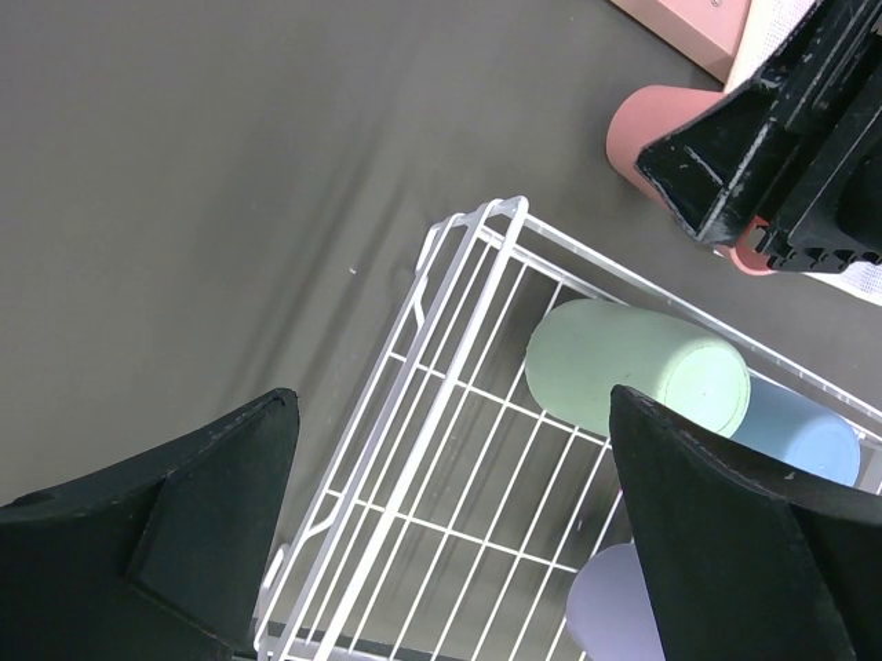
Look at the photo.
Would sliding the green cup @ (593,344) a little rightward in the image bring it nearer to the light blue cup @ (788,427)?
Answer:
yes
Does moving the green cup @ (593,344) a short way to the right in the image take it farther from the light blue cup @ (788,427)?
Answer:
no
